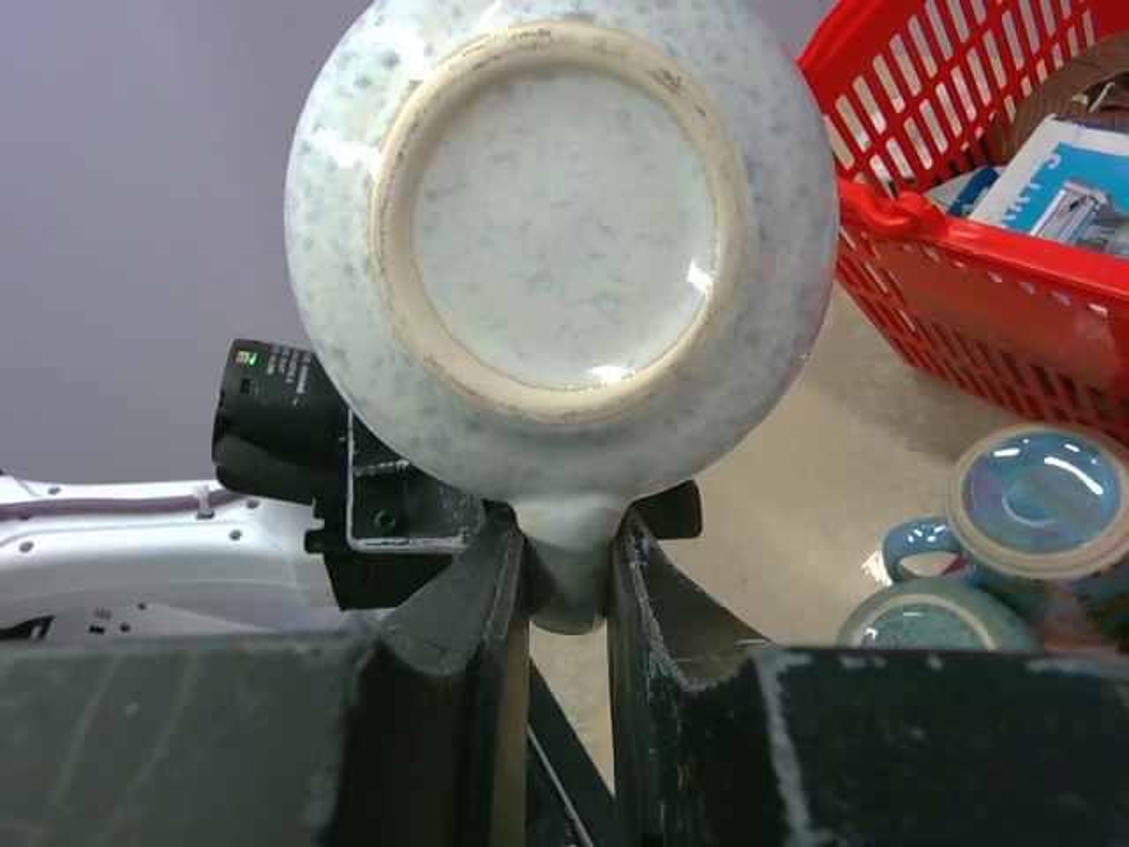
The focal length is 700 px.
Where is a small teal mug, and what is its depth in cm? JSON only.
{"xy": [1036, 507], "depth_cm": 32.4}
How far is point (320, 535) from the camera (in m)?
0.326
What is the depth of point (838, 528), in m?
0.504
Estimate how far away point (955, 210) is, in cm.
40.7
